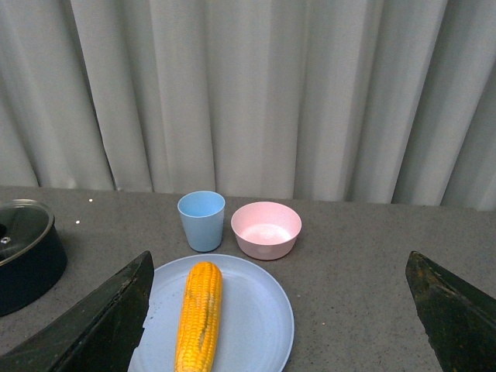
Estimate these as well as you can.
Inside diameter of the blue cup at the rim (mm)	69
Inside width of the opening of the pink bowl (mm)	109
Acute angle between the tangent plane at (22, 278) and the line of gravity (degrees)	6
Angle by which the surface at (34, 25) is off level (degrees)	89
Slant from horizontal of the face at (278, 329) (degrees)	30
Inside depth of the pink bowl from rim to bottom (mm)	42
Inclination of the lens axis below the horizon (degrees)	30
